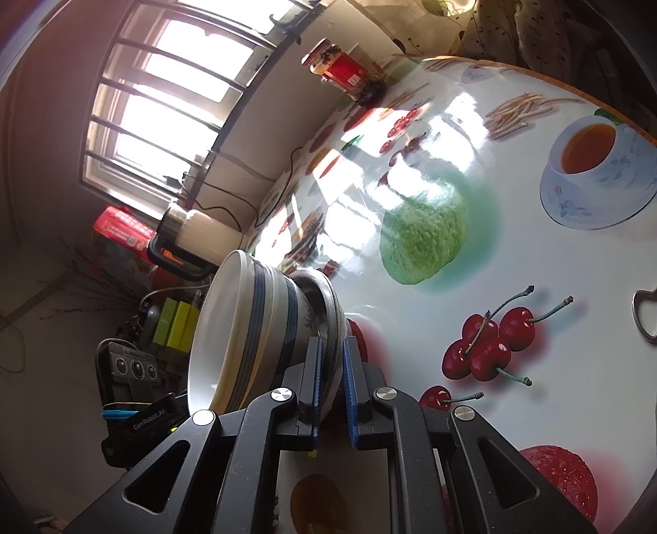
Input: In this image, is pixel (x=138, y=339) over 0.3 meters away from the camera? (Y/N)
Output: Y.
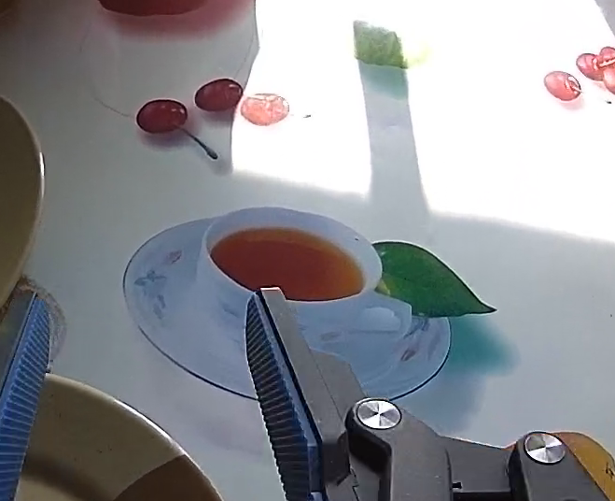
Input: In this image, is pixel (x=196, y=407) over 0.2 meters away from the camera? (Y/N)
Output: N.
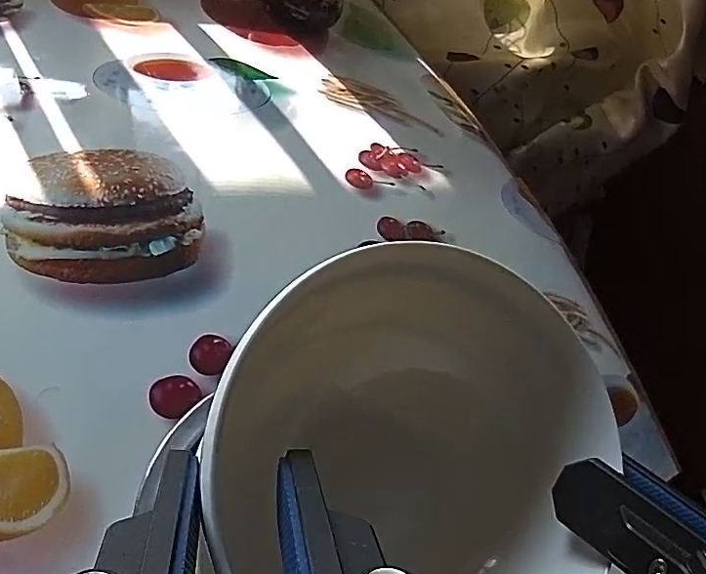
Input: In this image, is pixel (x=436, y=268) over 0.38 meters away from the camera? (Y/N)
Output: N.
